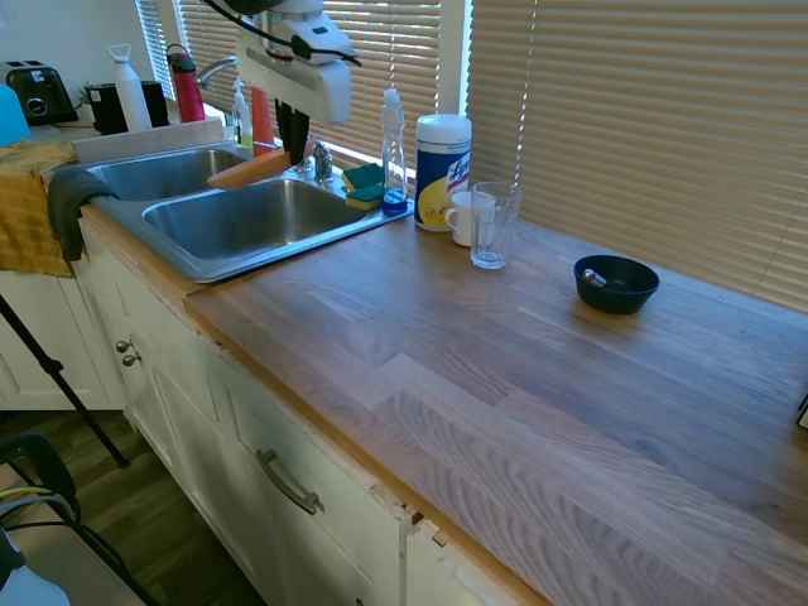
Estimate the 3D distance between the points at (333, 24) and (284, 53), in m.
0.071
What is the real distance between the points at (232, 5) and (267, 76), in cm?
16.8
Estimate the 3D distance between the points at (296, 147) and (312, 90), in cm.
11.0
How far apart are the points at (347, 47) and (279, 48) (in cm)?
8.4
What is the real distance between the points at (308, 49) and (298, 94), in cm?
7.9
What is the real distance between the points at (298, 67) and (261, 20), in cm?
6.5
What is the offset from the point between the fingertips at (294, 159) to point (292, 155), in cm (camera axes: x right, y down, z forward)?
0.0, 0.0, -1.8
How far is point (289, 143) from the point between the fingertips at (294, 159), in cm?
3.3
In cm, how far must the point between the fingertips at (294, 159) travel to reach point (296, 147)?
3.4
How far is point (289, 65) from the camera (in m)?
0.642
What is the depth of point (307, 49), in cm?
58.5
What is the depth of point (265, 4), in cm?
52.5
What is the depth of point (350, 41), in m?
0.606
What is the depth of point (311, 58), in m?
0.588
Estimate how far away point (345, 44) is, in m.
0.598
